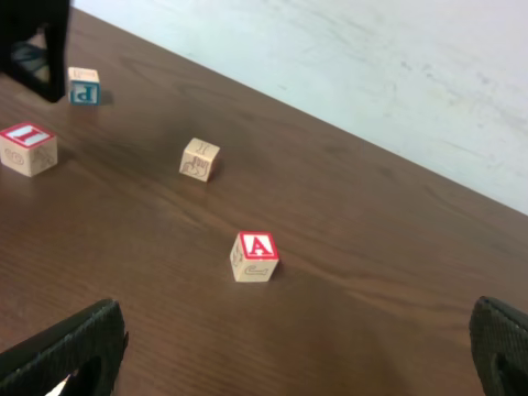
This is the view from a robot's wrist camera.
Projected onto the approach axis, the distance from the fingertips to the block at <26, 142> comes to 20.5 cm.
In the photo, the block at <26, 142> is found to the left of the gripper.
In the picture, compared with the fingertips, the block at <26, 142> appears higher.
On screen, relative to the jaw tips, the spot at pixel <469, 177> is higher.
